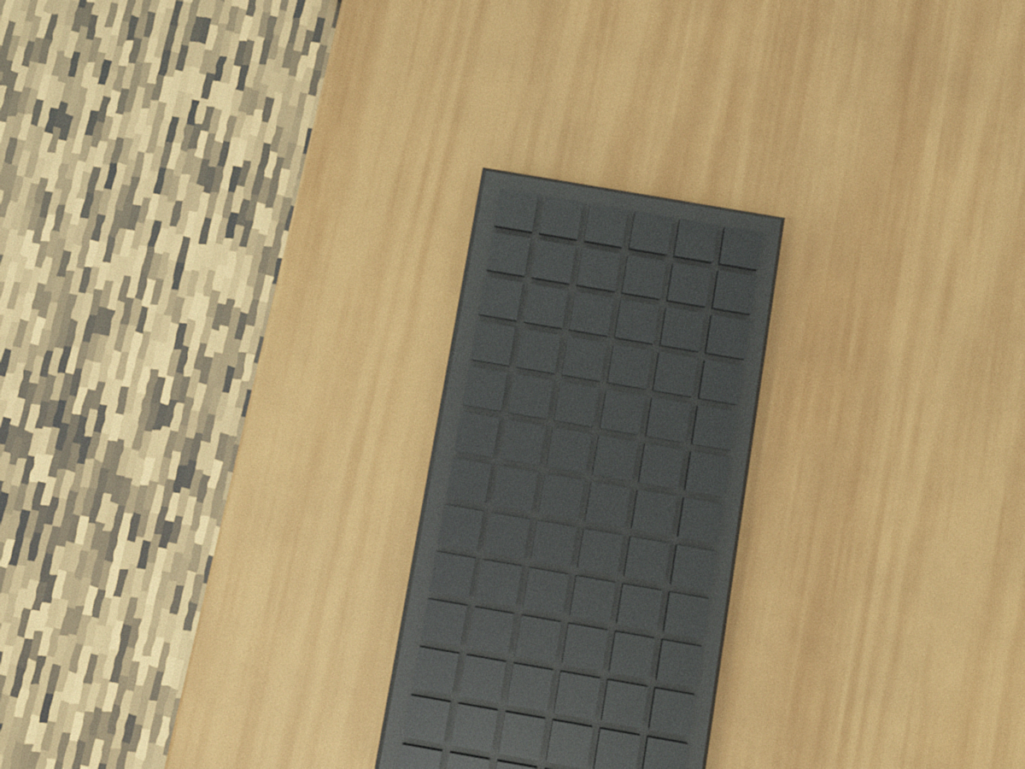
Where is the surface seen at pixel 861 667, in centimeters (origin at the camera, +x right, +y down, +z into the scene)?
(14.5, 11.8, 36.3)

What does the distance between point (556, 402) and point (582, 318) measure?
3.6 centimetres

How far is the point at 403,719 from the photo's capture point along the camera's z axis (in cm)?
34.7

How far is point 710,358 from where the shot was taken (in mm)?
361

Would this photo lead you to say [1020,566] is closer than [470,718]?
No

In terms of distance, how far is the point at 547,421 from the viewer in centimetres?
35.9

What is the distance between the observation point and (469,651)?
0.349 metres

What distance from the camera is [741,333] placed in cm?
35.9

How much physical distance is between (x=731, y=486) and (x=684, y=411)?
0.036 m

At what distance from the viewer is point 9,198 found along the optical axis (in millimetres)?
1318

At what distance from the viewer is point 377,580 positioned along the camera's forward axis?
1.200ft

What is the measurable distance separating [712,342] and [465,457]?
0.369 ft

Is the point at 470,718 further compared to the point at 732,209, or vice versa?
the point at 732,209

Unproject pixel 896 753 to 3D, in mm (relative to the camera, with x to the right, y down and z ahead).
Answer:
(158, 152, 360)

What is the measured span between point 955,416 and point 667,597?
148 mm

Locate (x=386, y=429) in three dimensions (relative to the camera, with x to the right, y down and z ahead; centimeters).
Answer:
(-5.4, 1.9, 37.2)

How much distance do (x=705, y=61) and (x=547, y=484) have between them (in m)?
0.201

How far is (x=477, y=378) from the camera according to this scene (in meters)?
0.357

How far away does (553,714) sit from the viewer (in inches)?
13.67

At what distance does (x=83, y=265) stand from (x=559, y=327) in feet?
3.831
